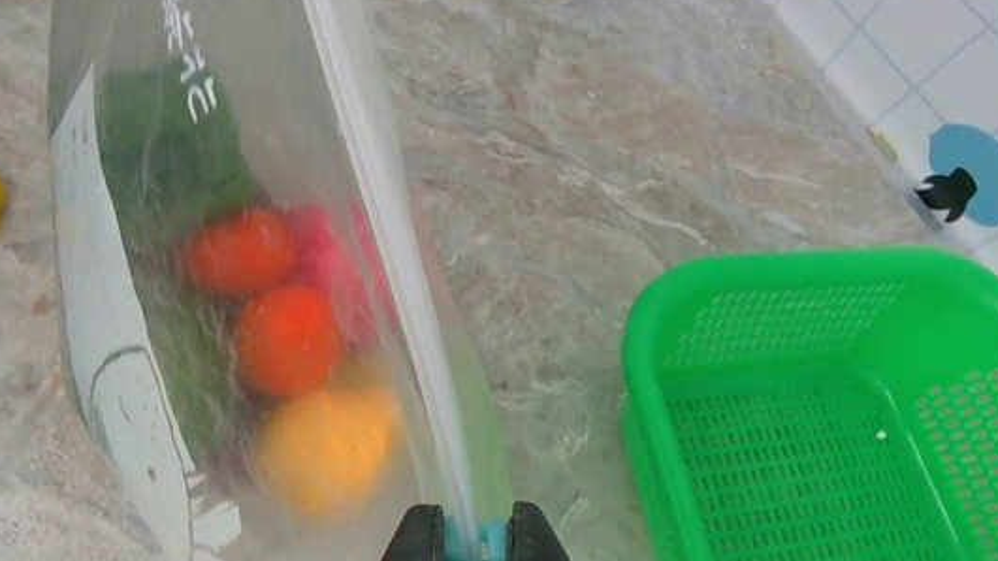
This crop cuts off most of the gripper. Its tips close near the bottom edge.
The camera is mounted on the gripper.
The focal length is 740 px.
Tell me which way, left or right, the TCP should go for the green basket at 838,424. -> right
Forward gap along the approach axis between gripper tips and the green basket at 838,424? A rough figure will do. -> about 12in
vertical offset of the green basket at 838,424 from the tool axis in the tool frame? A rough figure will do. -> down 8in
